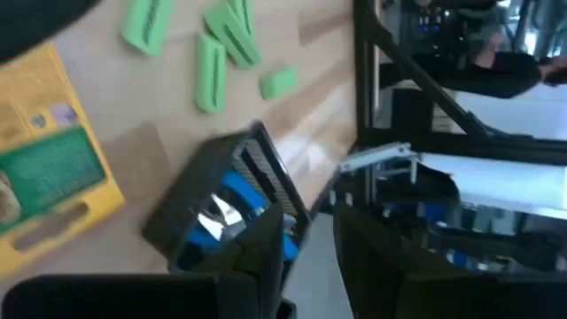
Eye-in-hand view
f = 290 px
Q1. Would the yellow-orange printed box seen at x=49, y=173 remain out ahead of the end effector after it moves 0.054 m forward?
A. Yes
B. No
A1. B

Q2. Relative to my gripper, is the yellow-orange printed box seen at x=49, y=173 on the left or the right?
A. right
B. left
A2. B

